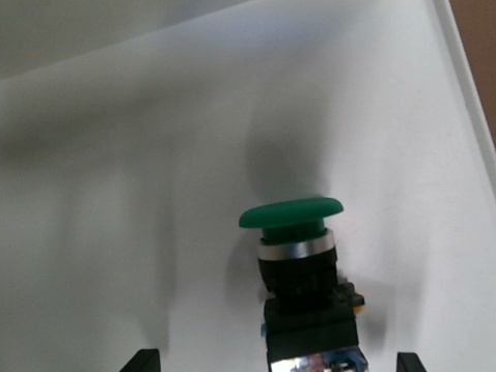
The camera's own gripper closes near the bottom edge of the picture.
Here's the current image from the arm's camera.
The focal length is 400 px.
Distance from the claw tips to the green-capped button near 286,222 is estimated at 61 mm.
